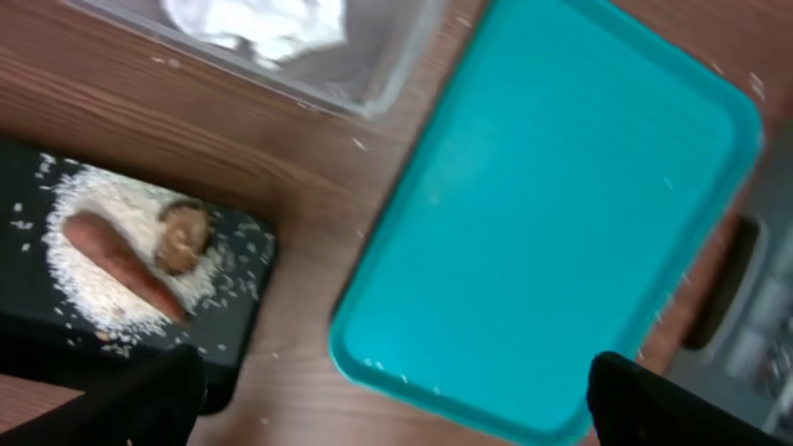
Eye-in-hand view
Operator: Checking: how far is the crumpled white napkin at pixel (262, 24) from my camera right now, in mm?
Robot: 306
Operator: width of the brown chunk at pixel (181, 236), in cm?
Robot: 3.5
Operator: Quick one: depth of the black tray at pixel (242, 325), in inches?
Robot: 14.7
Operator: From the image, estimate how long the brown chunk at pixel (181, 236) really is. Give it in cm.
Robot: 6.2
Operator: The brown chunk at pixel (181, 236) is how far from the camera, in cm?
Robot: 32.8
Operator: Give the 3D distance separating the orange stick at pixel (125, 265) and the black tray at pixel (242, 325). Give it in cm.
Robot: 10.9
